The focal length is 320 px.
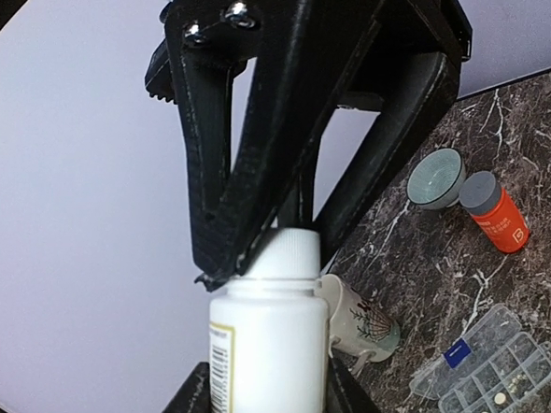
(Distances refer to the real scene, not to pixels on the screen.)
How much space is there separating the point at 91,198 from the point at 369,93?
23.54 inches

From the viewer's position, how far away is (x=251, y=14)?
5.7 cm

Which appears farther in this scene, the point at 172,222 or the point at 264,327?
the point at 172,222

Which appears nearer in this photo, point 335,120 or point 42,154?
point 42,154

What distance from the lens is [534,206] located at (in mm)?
331

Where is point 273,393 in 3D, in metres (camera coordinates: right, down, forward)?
(0.000, 0.045, 0.068)

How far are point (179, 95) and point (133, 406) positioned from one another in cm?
72.2

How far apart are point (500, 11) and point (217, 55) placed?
633 millimetres

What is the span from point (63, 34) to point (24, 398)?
811 millimetres

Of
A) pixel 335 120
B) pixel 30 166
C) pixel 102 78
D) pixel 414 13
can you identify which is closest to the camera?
pixel 414 13

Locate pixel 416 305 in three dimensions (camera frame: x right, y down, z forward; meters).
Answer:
(0.210, 0.145, 0.428)

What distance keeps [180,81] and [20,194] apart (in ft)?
2.08

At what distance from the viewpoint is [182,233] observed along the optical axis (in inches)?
24.17

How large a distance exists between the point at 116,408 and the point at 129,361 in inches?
5.18

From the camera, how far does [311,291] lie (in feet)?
0.27

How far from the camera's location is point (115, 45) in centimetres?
56.0

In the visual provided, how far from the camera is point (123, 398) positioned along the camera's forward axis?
1.807 ft

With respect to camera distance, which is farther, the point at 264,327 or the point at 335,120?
the point at 335,120

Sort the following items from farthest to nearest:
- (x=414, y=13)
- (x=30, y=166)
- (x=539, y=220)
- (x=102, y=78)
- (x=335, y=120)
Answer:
(x=335, y=120)
(x=102, y=78)
(x=30, y=166)
(x=539, y=220)
(x=414, y=13)

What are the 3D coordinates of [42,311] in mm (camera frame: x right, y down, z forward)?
(-468, 215, 504)

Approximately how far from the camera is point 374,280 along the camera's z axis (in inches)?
21.31

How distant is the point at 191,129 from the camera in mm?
81

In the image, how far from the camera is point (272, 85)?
2.13 inches
